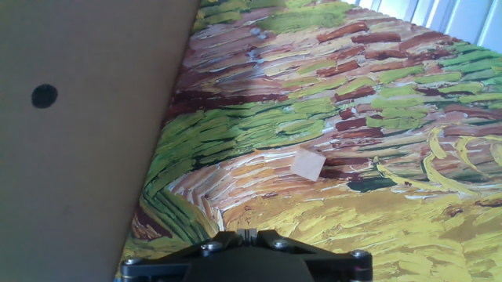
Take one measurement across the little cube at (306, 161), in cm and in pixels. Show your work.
True size ≈ 3.3 cm
Edges: (294, 157), (322, 168)
Apparent size = √((322 − 294)² + (168 − 157)²) = 30 px
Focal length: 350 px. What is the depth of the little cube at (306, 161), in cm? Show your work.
Depth = focal length × true size ÷ apparent size = 350 × 3.3 ÷ 30 = 38.5 cm
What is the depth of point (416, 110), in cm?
40.9
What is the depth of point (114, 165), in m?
0.393
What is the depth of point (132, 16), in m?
0.353
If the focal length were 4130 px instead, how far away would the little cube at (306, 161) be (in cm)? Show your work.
Depth = focal length × true size ÷ apparent size = 4130 × 3.3 ÷ 30 = 454.3 cm
